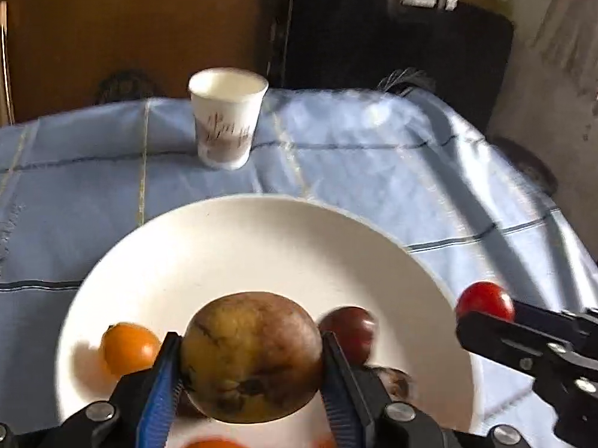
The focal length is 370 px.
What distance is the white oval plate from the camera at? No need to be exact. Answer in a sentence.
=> The distance from the camera to the white oval plate comes out to 28 cm.
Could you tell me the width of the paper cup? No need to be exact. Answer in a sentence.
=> Side to side, the width of the paper cup is about 6 cm.
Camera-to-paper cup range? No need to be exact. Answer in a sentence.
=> Along the camera's viewing axis, the paper cup is 30 cm out.
